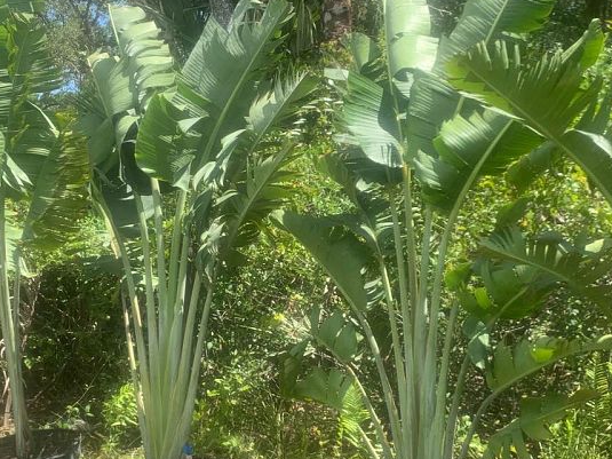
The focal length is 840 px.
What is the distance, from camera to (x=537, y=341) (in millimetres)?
4119

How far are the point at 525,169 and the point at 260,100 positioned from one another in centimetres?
180

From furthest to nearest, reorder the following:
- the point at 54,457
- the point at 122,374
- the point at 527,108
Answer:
1. the point at 122,374
2. the point at 54,457
3. the point at 527,108

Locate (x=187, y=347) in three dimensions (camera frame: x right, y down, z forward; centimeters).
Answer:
(-72, 71, 505)

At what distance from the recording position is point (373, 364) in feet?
17.4

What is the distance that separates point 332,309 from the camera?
5.57 m

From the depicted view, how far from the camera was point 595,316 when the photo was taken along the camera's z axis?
4.76m

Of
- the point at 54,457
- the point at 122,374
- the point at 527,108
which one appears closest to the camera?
the point at 527,108

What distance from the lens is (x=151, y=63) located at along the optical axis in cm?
536

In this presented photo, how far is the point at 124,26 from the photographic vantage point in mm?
5508

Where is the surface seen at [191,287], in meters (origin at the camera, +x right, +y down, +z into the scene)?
(-0.76, 0.39, 5.60)

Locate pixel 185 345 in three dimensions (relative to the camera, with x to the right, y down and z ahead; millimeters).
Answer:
(-719, 693, 5026)

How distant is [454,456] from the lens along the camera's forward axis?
436 centimetres

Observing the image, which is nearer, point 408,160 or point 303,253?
point 408,160

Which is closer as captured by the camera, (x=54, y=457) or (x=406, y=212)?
(x=406, y=212)

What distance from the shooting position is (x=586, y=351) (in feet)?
13.9

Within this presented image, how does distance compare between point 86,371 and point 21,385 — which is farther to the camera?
point 86,371

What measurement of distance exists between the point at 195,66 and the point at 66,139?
100 cm

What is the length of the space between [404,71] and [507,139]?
2.47 ft

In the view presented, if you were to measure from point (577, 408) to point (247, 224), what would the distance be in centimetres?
230

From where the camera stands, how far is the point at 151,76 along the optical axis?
17.4 feet

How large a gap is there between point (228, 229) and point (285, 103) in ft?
2.84

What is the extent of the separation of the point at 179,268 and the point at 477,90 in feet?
8.10
